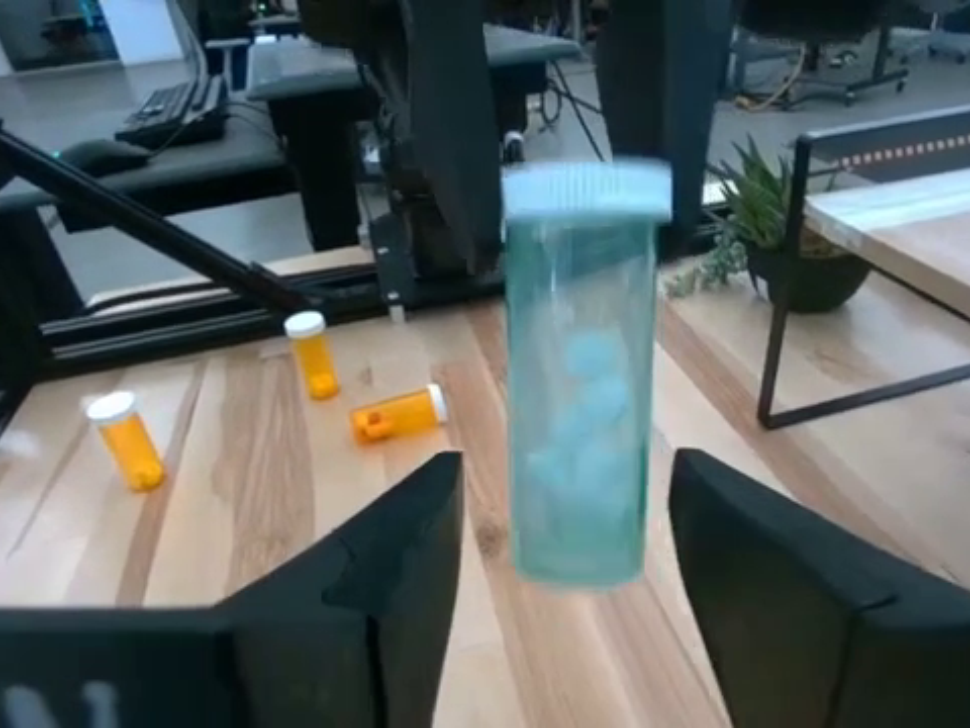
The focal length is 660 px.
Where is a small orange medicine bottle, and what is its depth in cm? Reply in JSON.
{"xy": [116, 415], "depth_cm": 39.0}
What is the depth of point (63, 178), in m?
0.482
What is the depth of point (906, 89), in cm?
398.2
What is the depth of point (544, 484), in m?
0.110
